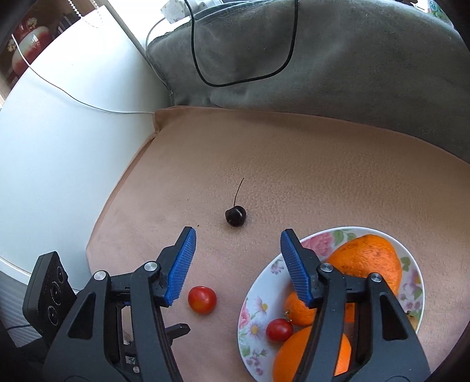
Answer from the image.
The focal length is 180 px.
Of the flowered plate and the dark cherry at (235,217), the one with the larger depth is the dark cherry.
